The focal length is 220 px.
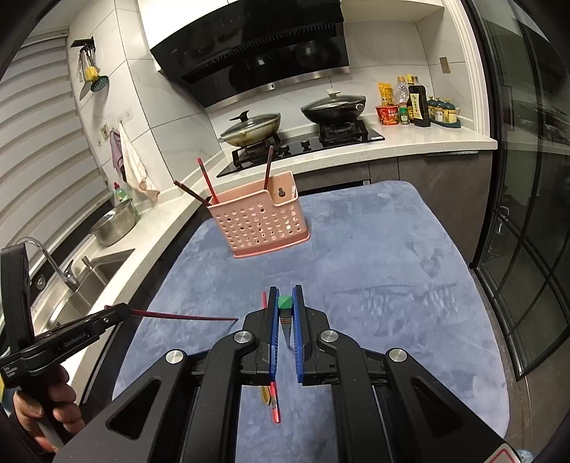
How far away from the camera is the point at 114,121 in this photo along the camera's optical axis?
2.326 ft

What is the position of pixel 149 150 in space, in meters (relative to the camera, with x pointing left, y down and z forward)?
(0.621, -0.406, 0.803)

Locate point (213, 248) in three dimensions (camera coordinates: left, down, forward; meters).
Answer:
(0.200, 0.025, 0.585)

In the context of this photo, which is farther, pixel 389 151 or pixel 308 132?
pixel 308 132

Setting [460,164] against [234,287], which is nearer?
[234,287]

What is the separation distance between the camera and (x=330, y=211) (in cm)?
55.7

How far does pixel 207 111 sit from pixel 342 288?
1.345 m

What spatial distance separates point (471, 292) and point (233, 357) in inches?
14.61

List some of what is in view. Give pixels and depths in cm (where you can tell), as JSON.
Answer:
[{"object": "green chopstick", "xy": [284, 303], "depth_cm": 11.3}, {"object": "basket", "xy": [258, 223], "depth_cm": 46.0}, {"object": "bright red chopstick", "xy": [274, 406], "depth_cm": 22.9}, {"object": "dark red chopstick", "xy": [185, 317]}]

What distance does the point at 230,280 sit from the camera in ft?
1.522

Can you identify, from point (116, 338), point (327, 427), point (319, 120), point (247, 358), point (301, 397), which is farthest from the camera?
point (319, 120)

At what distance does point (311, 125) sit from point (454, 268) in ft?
3.834

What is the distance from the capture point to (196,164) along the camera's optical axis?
3.535 ft

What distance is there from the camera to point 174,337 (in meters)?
0.372

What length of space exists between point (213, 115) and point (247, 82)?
0.346 metres

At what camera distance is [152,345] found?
365 mm

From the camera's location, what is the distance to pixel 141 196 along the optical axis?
0.955 m

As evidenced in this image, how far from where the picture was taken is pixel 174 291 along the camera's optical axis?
489 millimetres
